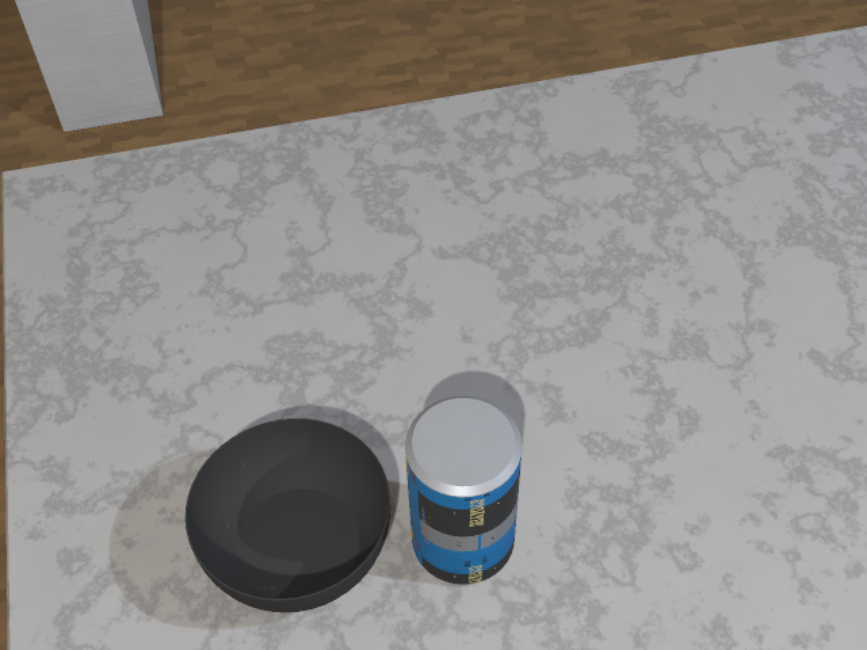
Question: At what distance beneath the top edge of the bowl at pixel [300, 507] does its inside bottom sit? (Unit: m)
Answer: 0.051

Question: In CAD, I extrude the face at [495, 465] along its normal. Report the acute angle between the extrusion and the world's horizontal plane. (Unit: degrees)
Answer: 90

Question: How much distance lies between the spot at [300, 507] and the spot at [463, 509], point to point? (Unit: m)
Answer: 0.155

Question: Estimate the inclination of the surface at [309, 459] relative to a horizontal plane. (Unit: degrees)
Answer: 59

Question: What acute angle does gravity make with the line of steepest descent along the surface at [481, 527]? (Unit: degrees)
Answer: 0

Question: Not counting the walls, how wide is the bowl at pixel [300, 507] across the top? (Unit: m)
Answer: 0.121

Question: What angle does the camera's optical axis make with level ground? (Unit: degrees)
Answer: 53

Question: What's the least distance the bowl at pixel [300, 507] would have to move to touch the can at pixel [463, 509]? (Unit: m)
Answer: 0.011

